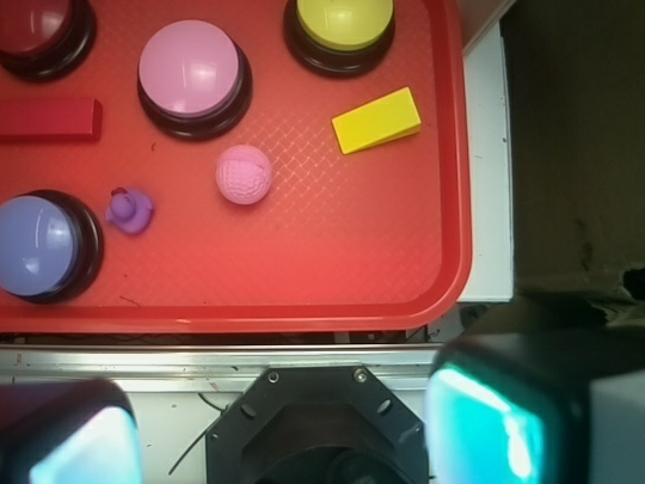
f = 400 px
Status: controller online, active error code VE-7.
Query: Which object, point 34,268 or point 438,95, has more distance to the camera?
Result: Point 438,95
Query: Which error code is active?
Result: The active error code is VE-7.
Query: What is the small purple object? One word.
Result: Duck
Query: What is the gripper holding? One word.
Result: Nothing
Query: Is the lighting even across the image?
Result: No, darker toward the edges
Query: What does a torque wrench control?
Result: How tightly a fastener is turned
